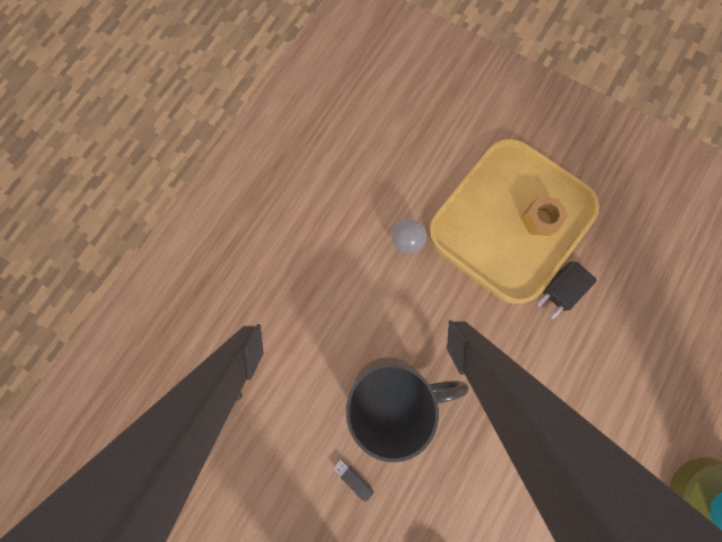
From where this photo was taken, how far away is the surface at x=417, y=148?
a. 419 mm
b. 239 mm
a

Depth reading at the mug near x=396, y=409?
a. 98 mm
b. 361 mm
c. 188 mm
b

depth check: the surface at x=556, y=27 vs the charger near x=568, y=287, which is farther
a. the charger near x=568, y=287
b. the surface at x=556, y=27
b

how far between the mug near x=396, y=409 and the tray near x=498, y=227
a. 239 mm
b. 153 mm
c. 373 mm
a

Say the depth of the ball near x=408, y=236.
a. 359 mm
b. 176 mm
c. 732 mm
a

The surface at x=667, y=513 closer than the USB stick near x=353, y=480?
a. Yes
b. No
a

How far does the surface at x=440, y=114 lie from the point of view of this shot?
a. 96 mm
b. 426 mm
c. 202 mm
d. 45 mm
b

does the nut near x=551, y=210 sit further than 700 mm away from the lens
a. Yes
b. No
b

